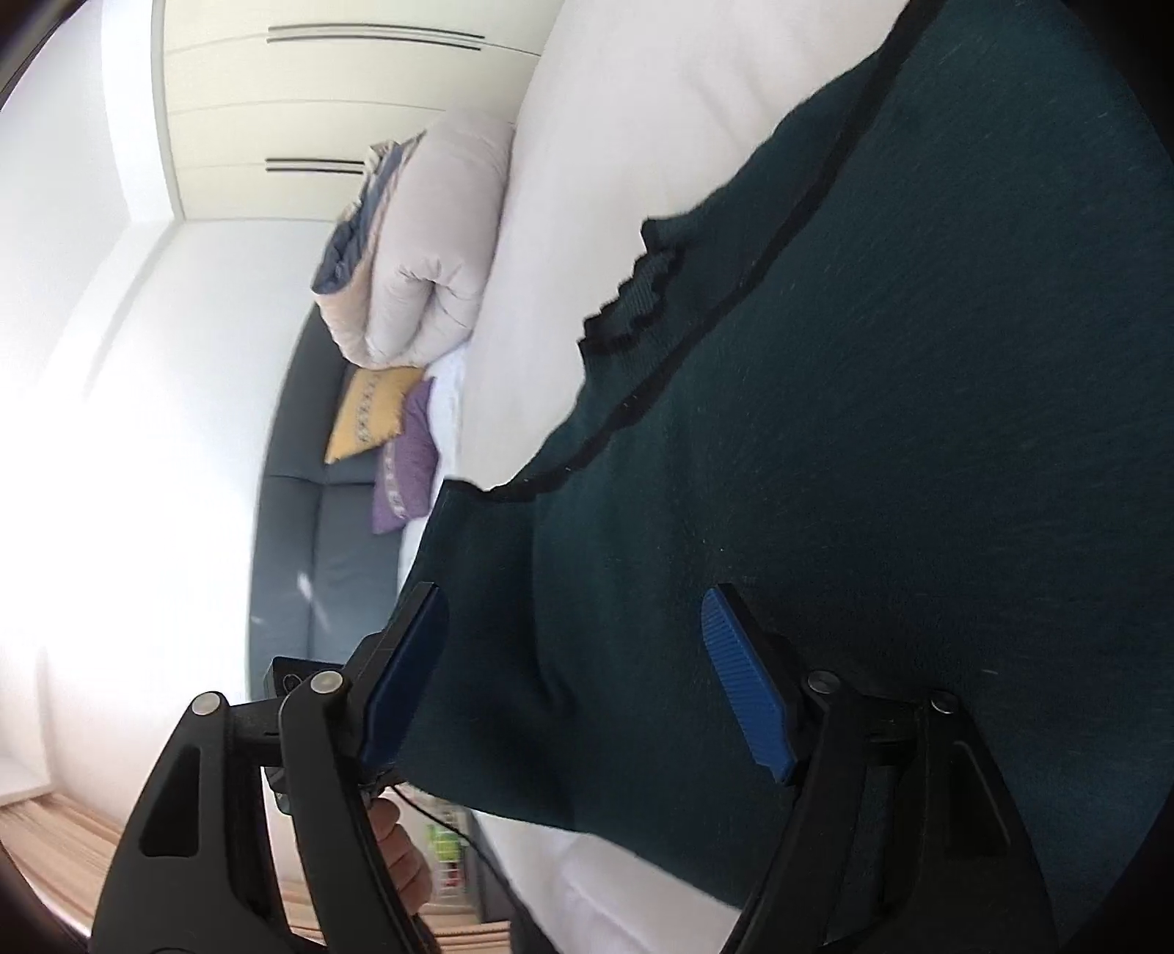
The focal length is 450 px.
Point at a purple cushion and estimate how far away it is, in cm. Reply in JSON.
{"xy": [405, 472], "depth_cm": 141.0}
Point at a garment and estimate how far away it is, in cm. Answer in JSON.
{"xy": [878, 392], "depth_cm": 9.8}
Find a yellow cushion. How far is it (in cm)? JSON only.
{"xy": [368, 419], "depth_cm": 153.0}
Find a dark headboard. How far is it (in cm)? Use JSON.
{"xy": [323, 574], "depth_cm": 157.3}
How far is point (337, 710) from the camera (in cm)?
6.4
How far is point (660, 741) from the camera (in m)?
0.161
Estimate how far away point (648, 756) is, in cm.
16.5
